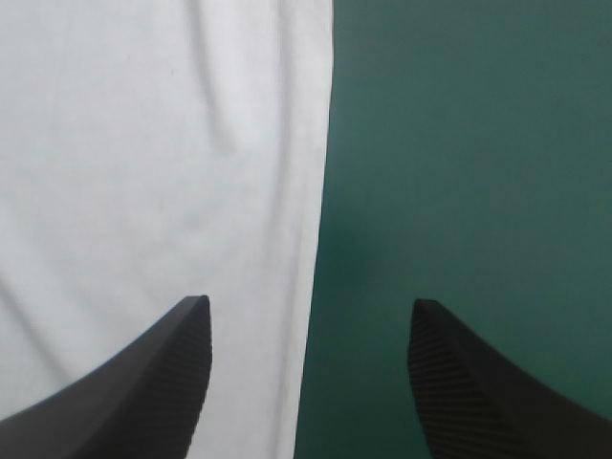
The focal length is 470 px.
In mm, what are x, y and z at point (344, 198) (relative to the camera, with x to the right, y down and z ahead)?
(22, -5, 265)

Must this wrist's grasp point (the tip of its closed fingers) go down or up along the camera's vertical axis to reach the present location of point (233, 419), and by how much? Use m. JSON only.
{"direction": "down", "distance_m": 0.088}

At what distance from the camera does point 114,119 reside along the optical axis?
263mm

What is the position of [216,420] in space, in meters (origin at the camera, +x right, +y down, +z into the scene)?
(-0.050, 0.121, 0.270)

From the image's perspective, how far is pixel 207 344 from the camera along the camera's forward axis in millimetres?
118

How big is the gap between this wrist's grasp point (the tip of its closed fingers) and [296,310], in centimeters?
14.8

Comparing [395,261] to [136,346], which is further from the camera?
[395,261]

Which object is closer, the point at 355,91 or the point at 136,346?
the point at 136,346

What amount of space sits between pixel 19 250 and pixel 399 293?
0.214 m

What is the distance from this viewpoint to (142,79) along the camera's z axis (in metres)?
0.262

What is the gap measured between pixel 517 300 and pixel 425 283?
0.052 metres

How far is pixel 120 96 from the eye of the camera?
0.861 feet

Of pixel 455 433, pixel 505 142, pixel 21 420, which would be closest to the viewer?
pixel 21 420

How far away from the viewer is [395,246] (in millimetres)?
266

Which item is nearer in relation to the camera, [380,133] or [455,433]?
[455,433]

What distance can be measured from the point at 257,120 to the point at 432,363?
0.189 m

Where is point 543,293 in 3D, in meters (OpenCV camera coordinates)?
(0.133, 0.048, 0.266)

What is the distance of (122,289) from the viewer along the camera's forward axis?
0.267 m

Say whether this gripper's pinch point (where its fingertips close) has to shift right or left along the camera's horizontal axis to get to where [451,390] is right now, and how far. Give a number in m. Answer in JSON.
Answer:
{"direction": "right", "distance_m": 0.027}

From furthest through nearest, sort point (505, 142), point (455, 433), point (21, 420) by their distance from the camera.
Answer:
point (505, 142)
point (455, 433)
point (21, 420)

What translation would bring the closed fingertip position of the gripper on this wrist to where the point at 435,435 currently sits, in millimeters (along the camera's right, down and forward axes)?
(27, 17, -20)

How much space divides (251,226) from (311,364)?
0.086 meters

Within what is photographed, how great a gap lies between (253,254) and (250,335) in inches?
1.80

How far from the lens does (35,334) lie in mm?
268

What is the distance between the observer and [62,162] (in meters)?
0.264

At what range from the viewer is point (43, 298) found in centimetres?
26.7

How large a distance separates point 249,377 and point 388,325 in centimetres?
8.4
